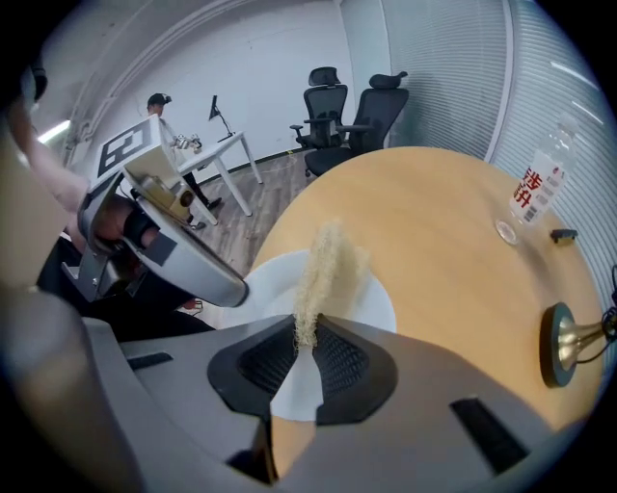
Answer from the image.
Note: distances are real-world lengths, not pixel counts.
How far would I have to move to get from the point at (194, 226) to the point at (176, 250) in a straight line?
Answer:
Approx. 223.8 centimeters
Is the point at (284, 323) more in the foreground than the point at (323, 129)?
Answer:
Yes
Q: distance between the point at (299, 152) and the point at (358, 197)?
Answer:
Approx. 281.0 centimeters
